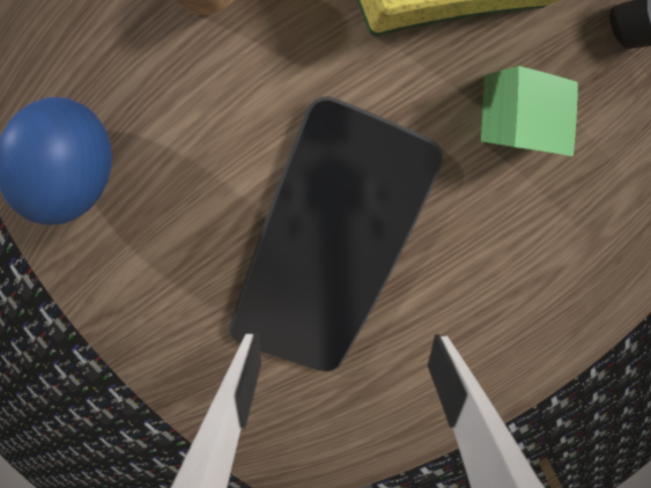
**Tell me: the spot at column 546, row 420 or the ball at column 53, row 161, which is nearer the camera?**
ball at column 53, row 161

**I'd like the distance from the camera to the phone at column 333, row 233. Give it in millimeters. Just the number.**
170

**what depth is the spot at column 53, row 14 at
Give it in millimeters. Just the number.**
129

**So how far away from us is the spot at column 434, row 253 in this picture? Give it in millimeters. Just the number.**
183

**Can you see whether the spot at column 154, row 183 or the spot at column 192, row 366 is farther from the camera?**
spot at column 192, row 366

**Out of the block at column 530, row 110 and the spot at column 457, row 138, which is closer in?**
block at column 530, row 110

